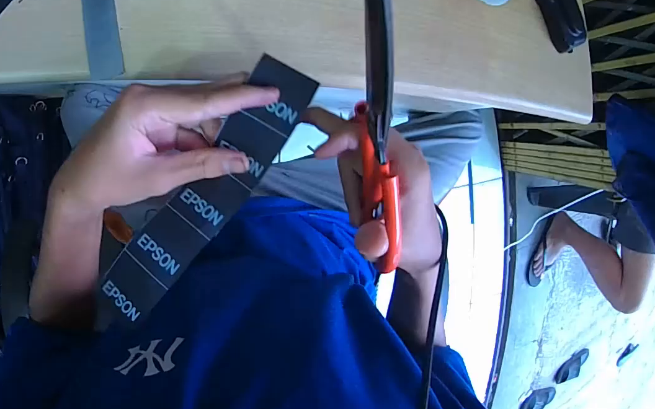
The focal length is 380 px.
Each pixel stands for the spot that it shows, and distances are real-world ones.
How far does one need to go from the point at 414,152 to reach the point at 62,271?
272 millimetres

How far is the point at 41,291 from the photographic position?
0.25 meters

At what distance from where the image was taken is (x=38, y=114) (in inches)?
25.70

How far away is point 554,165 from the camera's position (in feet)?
2.93

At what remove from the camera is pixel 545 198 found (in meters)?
1.18

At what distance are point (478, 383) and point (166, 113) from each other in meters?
1.54

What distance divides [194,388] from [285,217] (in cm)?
31.0

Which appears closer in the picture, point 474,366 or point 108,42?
point 108,42

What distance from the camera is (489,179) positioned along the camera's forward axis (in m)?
1.15

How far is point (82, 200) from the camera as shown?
0.652 ft

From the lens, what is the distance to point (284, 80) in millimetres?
213

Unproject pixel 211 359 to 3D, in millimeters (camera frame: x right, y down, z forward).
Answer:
(-69, 103, 227)

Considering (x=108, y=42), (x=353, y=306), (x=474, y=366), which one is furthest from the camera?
(x=474, y=366)

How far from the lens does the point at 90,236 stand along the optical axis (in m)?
0.24

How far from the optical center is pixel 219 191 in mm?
230

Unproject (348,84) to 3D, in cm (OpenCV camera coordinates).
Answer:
(1.8, -8.8, 27.6)

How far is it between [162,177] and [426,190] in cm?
16.6

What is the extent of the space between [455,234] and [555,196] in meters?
0.43

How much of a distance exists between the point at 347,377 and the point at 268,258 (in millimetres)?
229

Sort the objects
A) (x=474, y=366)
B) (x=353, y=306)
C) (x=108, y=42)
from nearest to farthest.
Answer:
(x=108, y=42) < (x=353, y=306) < (x=474, y=366)

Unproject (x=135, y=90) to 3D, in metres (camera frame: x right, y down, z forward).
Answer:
(-0.105, -0.065, 0.187)

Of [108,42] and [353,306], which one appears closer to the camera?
[108,42]
